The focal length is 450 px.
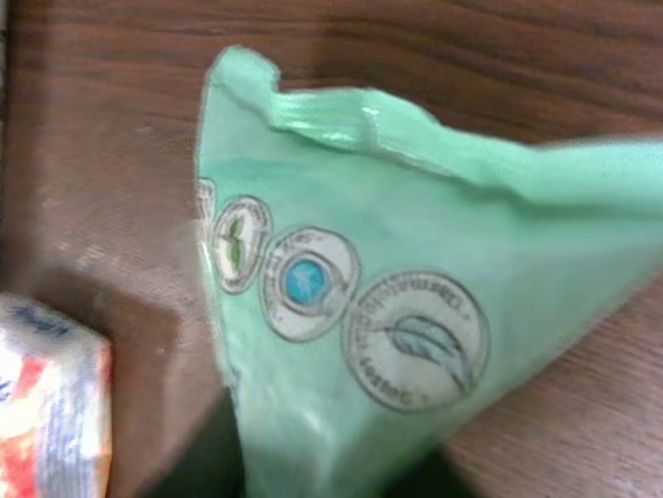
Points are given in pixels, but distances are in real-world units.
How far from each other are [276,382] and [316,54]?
0.227ft

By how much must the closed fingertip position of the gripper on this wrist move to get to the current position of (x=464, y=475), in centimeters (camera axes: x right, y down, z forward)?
(3.4, 1.6, 0.6)

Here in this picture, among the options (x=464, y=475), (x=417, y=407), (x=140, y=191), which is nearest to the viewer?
(x=417, y=407)

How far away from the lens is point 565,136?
0.08 m

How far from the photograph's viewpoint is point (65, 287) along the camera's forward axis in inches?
5.75

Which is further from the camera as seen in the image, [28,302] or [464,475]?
[28,302]

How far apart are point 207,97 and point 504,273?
0.08m

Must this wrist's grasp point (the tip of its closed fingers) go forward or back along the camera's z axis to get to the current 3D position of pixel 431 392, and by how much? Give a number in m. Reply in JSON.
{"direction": "back", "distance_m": 0.027}

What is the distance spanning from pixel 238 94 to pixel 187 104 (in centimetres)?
1.8

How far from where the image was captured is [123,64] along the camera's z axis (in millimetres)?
120

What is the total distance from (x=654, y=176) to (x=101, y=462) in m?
0.17

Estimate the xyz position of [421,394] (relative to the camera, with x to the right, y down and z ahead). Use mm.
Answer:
(13, 22, 67)

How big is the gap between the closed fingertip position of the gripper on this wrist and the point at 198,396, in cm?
5.0

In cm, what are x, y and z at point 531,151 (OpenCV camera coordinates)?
(3.6, -1.7, 8.2)

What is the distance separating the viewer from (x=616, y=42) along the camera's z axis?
0.08 metres

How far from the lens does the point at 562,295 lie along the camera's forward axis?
0.262 ft

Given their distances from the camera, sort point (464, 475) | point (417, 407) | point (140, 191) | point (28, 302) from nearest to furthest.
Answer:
1. point (417, 407)
2. point (464, 475)
3. point (140, 191)
4. point (28, 302)

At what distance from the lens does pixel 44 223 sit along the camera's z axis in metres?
0.14

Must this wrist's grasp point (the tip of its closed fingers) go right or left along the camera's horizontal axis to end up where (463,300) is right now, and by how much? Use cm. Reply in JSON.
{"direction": "right", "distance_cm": 2.5}

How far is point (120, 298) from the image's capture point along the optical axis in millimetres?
136

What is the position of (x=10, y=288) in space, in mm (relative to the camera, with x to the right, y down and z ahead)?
(-119, 15, 159)

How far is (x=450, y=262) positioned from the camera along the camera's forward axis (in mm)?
73

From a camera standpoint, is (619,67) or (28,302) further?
(28,302)

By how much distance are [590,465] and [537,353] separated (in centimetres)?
2.5

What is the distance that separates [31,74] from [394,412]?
5.84 inches

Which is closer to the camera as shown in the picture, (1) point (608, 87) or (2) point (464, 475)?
(1) point (608, 87)

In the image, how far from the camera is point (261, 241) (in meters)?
0.08
